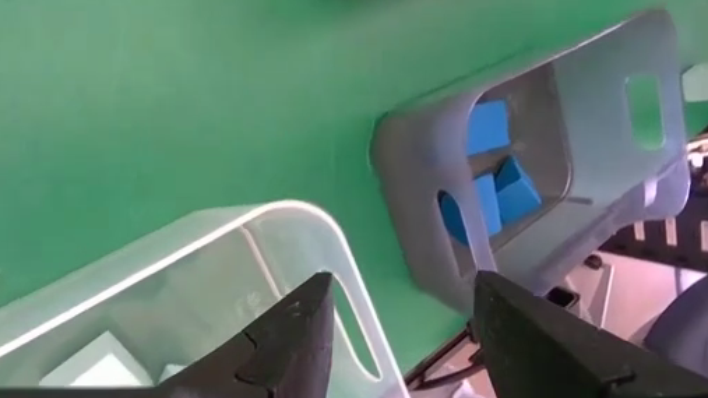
estimated depth of the point at 88,279 ... 6.3 inches.
estimated depth of the point at 355,124 ... 10.1 inches.
estimated depth of the point at 70,39 ... 7.0 inches.
estimated depth of the point at 481,6 ... 11.8 inches.
estimated depth of the point at 510,140 ... 12.7 inches.
estimated depth of the point at 557,395 ... 2.6 inches.
